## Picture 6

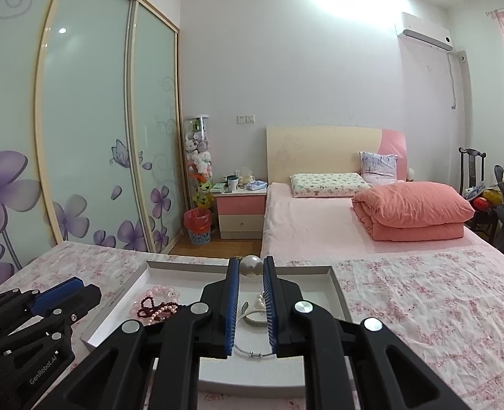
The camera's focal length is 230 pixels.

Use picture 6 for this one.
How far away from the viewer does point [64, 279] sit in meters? 0.34
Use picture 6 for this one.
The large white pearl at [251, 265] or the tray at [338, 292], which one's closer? large white pearl
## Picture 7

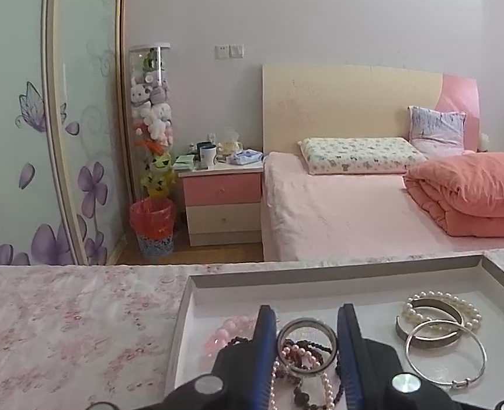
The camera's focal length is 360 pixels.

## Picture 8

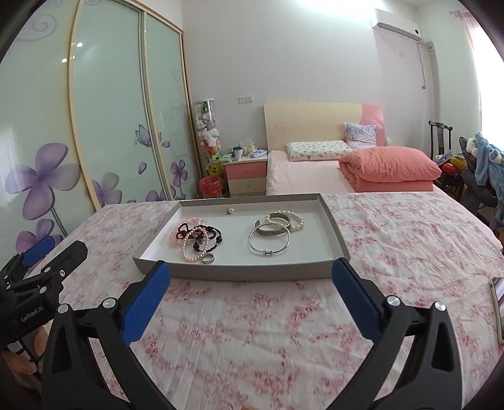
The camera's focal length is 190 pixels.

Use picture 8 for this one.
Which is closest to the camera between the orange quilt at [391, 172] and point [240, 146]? orange quilt at [391, 172]
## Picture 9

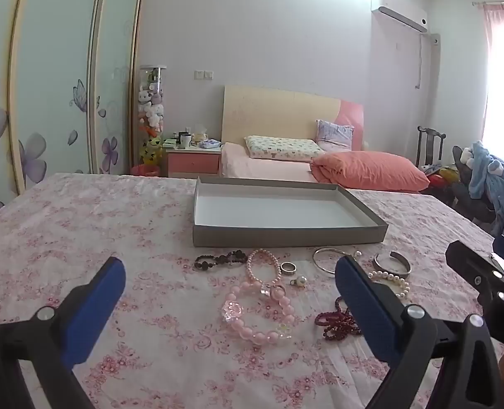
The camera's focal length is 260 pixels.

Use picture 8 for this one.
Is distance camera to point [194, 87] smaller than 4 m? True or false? True
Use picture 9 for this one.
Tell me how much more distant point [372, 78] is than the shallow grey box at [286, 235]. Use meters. 1.98
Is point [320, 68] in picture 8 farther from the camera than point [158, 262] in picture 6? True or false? True
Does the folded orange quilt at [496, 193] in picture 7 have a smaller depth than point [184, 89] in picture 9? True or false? True
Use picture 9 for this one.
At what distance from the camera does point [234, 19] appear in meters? 1.91
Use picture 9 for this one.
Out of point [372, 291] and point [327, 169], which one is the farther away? point [327, 169]
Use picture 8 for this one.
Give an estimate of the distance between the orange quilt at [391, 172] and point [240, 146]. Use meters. 1.69
